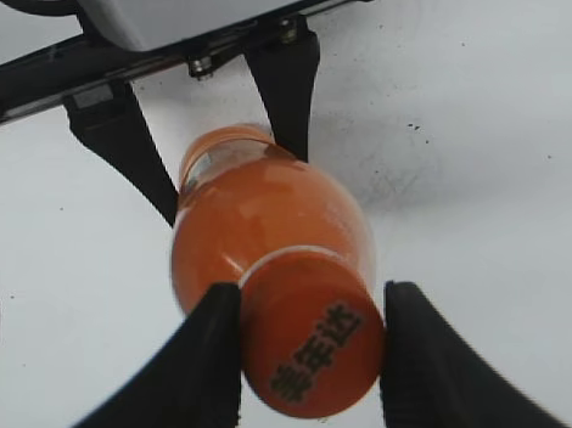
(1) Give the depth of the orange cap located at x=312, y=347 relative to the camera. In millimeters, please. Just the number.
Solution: 107
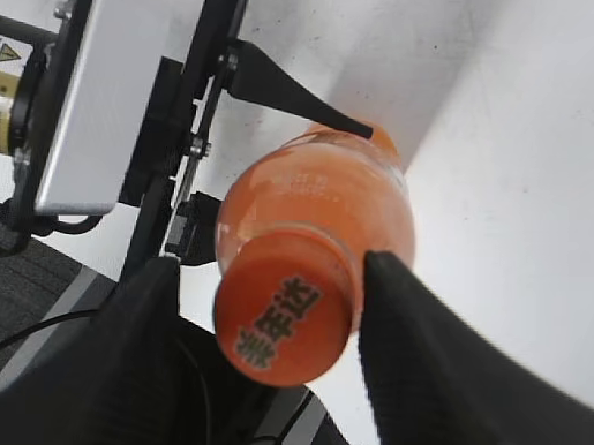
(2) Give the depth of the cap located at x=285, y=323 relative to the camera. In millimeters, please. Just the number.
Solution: 112
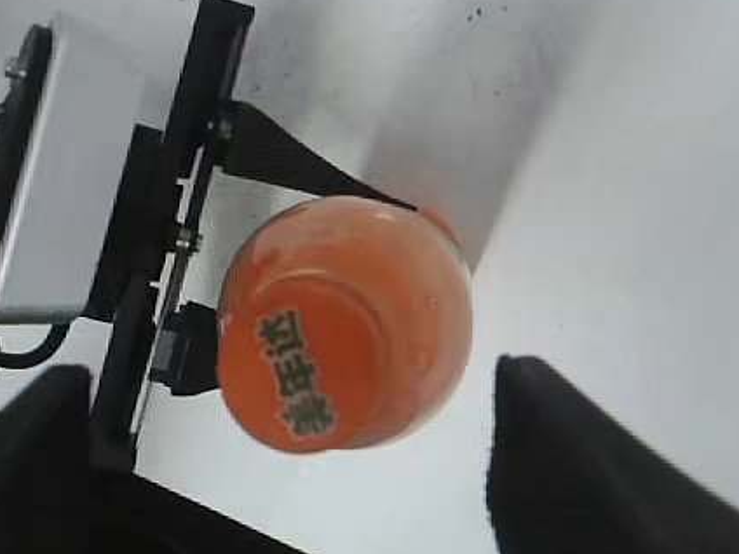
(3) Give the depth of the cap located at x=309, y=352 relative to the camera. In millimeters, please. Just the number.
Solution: 145
